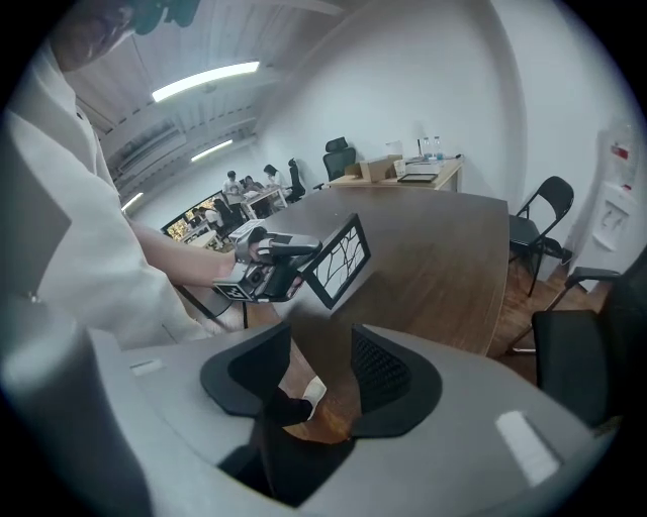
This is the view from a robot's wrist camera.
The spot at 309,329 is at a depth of 10 inches.
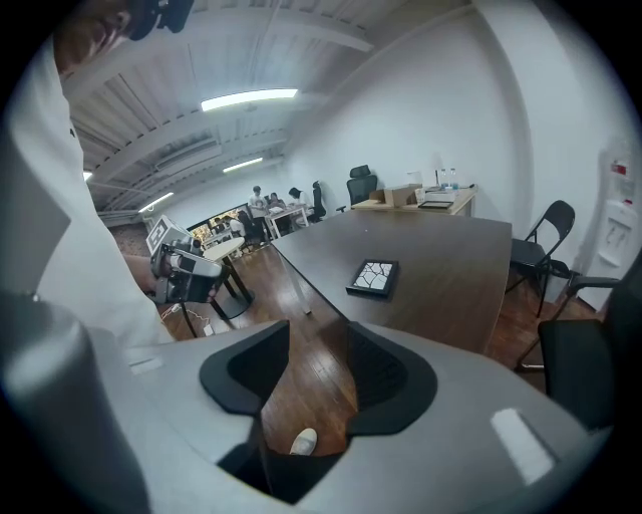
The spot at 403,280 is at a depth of 14 inches.
